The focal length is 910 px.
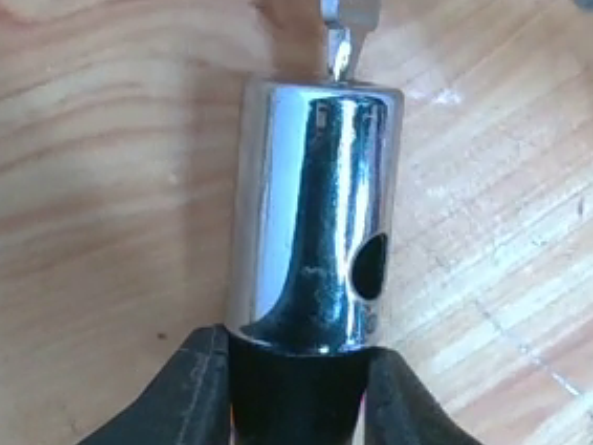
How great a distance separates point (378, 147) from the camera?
132mm

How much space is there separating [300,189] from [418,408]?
3.7cm

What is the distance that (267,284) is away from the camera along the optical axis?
134mm

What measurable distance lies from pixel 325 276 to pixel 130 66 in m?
0.046

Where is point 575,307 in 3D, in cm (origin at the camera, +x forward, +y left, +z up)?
(17.3, -5.3, -1.6)

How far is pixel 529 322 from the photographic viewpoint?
171 mm

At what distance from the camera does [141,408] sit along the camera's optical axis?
109mm

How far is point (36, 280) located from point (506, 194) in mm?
83

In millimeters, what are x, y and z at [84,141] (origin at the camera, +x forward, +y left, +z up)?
(145, 34, 13)

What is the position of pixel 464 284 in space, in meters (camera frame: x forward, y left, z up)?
(0.166, -0.031, -0.011)

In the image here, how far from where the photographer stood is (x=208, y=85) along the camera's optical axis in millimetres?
148

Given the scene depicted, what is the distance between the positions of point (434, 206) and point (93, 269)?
60mm

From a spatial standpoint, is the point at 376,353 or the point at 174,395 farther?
the point at 376,353

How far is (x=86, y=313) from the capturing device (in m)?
0.151

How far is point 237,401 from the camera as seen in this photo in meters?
0.141

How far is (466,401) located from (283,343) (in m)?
0.054

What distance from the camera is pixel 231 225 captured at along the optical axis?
0.141 meters

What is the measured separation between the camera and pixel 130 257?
151 millimetres

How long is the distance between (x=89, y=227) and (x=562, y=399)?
0.097 m

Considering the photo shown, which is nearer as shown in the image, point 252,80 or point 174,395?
point 174,395
